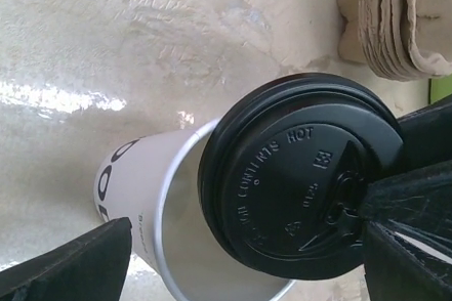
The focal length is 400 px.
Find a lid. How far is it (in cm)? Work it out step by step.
Location: (291, 160)
Endpoints: (259, 270), (330, 75)
Size in pixels = √((330 − 259)² + (270 − 75)²) = 208 px
True size ≈ 8.1 cm
Distance from the camera = focal length × true size ÷ size in pixels = 400 × 8.1 ÷ 208 = 15.6 cm
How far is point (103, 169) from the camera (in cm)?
22.5
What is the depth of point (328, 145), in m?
0.148
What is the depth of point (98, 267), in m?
0.119
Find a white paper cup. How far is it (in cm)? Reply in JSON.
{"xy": [145, 185], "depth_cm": 15.5}
